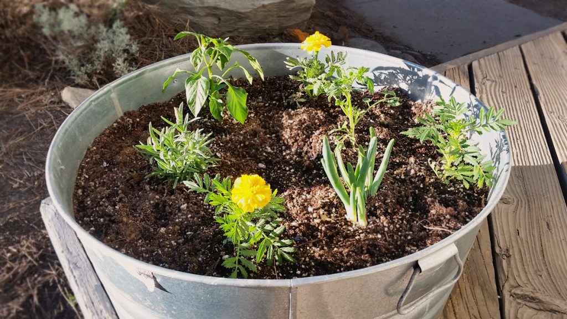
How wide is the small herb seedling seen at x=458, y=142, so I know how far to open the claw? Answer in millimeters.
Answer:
roughly 129 mm
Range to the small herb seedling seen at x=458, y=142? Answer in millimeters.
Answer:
roughly 949 mm
